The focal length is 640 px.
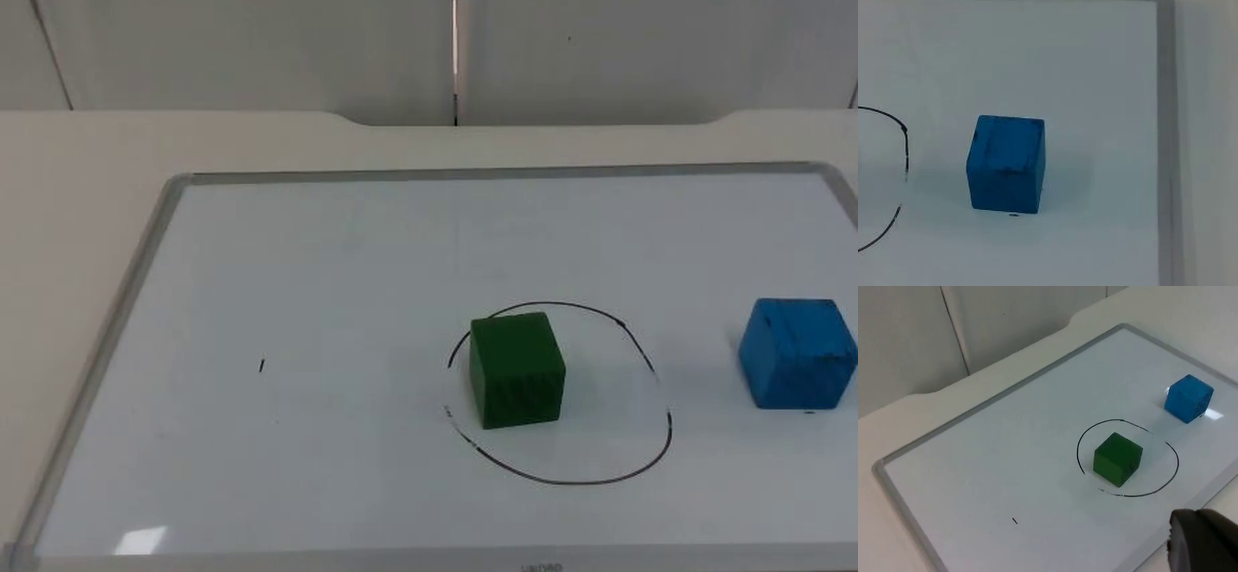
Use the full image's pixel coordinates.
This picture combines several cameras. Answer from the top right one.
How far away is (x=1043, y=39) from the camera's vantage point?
596mm

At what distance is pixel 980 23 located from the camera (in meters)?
0.618

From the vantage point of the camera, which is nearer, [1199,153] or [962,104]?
[1199,153]

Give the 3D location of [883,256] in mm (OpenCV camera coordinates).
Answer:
(-115, 80, 442)

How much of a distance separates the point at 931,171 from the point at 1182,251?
197 mm

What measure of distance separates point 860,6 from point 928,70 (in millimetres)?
128

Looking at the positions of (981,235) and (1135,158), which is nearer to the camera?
(981,235)

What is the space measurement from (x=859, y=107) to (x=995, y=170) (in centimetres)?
18.0

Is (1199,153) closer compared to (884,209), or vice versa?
(884,209)

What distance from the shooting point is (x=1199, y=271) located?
0.429 m

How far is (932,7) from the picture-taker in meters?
0.639

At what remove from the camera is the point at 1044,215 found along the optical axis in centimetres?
46.0

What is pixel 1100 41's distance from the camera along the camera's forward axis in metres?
0.591

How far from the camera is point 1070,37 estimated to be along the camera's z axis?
0.597 m

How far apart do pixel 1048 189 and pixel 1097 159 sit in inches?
1.84

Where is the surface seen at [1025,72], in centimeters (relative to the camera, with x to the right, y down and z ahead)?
(-1.9, -6.2, 56.7)

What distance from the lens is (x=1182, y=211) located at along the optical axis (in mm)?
462

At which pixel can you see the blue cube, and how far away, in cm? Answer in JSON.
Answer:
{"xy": [1005, 164], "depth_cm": 42.7}
